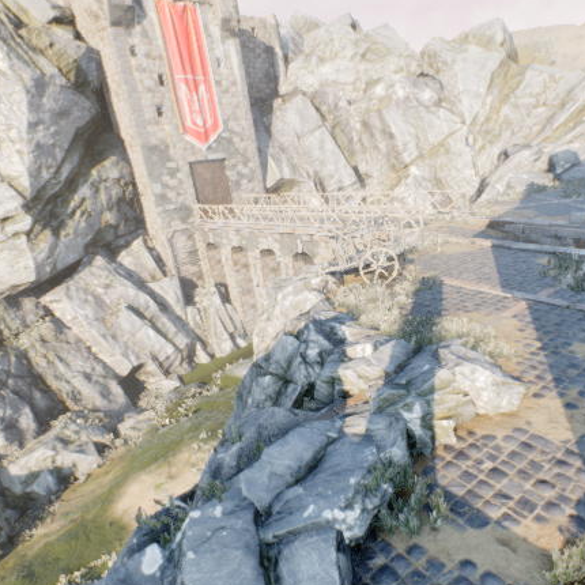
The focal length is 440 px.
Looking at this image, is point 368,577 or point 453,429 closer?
point 368,577

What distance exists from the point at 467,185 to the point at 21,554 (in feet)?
114

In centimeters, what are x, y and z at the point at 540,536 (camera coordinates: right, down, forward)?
(269, 264, 439)

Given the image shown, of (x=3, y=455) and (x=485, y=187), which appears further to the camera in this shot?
(x=485, y=187)

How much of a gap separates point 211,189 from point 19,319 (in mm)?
14405

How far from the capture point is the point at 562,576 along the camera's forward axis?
3.88 m

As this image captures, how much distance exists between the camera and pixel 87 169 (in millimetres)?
27788

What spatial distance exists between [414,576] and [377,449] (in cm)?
172

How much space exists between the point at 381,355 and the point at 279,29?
4074 cm

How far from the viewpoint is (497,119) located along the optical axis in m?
34.3

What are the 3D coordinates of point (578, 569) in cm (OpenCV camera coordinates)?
(285, 275, 398)

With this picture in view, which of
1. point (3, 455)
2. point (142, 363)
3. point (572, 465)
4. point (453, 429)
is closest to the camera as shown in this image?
point (572, 465)

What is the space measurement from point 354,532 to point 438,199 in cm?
3377

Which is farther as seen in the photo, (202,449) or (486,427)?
(202,449)

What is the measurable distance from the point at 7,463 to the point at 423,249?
1956cm

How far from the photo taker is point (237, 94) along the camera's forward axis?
3242 cm

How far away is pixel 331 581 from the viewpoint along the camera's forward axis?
4160mm

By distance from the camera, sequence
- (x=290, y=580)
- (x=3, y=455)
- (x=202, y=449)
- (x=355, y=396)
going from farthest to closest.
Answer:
(x=3, y=455) → (x=202, y=449) → (x=355, y=396) → (x=290, y=580)

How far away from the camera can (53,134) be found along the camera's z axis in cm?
2543

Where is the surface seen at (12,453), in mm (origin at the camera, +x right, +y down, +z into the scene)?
(-12075, 7098, 20518)

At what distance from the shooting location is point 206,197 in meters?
32.1

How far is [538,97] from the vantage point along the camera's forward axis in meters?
34.0

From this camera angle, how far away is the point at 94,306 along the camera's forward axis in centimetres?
2654
